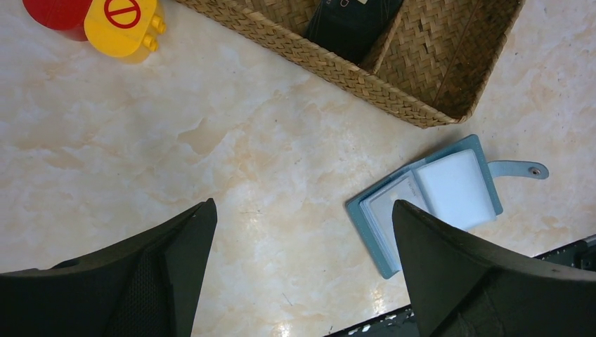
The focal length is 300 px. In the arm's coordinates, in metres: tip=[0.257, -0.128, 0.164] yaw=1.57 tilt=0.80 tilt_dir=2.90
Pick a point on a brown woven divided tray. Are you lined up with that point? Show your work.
Brown woven divided tray: pixel (423, 71)
Going straight down, the gripper lands at: (265, 173)
Gap right in the image: about 0.165 m
Gap up in the image: about 0.103 m
Image right, in the arm's axes = (cos(yaw), sin(yaw)) = (cos(1.57), sin(1.57)) = (0.001, 1.000)
Image up, in the arm's axes = (-sin(yaw), cos(yaw)) = (-1.000, 0.001)
Move = gap right * image right + gap up * image up = 0.165 * (0.001, 1.000) + 0.103 * (-1.000, 0.001) = (-0.103, 0.165) m
Goal = tip + move = (0.257, -0.128) + (-0.103, 0.165) = (0.154, 0.037) m
Length of the move = sqrt((-0.103)^2 + 0.165^2) = 0.195 m
Lined up (within 0.02 m)? 0.195 >= 0.02, so no
